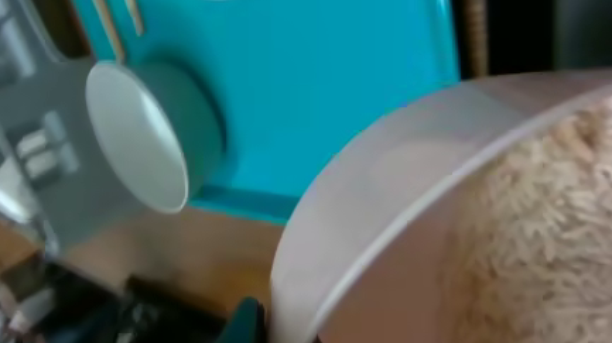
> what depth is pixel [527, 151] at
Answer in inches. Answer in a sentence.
It's about 4.4 inches away.
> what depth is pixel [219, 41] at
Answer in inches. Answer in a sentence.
It's about 11.3 inches away.
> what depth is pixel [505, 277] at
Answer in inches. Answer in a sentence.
It's about 5.0 inches away.
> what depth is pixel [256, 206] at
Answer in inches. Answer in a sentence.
It's about 13.0 inches away.
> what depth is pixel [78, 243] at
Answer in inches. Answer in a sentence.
It's about 17.4 inches away.
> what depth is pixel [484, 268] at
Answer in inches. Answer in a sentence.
It's about 5.0 inches away.
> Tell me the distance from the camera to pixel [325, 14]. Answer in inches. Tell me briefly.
Maybe 9.0 inches.
